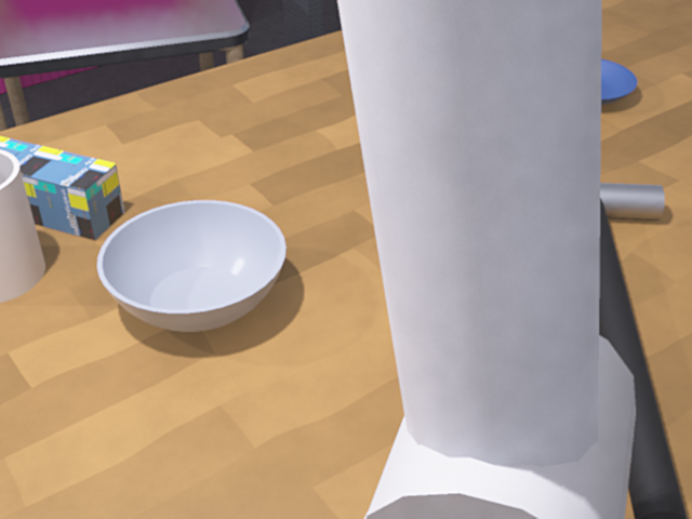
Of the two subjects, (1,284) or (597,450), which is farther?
(1,284)

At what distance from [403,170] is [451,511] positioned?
0.126 metres

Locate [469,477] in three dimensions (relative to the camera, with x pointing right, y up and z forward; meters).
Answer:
(0.042, -0.075, 0.304)

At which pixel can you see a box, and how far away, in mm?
(47, 173), 644 mm

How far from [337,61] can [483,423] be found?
0.656 m

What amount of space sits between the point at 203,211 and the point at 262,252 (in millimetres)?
54

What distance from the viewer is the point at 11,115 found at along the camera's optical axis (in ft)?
6.982

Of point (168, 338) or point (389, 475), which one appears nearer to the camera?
point (389, 475)

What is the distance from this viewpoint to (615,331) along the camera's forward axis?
53.8cm

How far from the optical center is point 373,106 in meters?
0.250

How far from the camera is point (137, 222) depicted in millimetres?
605

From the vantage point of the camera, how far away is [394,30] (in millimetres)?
227

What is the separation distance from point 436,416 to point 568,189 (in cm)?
9.8

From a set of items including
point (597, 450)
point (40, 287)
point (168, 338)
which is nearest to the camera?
point (597, 450)

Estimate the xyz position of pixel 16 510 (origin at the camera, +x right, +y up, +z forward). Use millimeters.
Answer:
(-173, -132, 465)

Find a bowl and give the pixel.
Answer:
(193, 264)

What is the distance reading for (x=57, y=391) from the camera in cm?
53.3

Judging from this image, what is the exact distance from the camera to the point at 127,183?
0.718 m

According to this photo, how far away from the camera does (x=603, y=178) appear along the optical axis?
720mm
